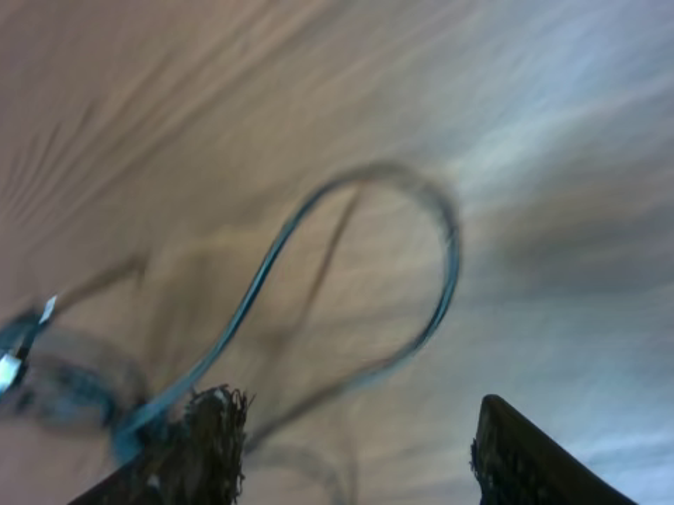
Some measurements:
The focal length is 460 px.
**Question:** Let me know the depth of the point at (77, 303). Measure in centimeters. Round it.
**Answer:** 40cm.

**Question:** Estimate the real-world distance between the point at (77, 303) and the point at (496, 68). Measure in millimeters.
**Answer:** 371mm.

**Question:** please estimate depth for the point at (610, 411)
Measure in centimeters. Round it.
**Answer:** 22cm.

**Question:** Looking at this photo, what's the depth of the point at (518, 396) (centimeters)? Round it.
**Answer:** 24cm.

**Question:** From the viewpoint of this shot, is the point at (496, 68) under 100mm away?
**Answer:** No.

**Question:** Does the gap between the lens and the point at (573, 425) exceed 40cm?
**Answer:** No.

